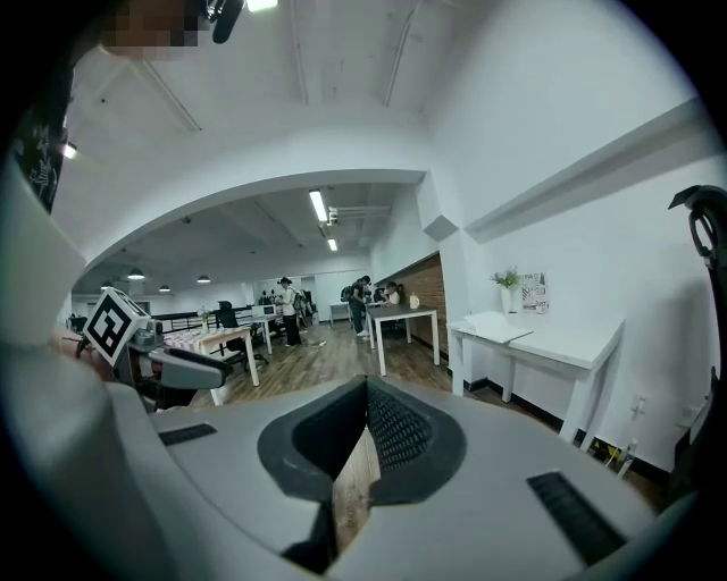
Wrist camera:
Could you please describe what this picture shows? The picture shows a fisheye view over a grey gripper with dark textured jaws, looking into a bright room with a wood-look floor, white tables, office chairs and a few people standing in the distance.
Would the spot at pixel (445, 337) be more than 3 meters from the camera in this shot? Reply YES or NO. NO
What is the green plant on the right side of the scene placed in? The green plant is in a white vase.
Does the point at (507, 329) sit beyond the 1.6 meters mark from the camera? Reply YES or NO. NO
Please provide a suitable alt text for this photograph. Wide-angle gripper view of a white-walled room with tables and several people in the background.
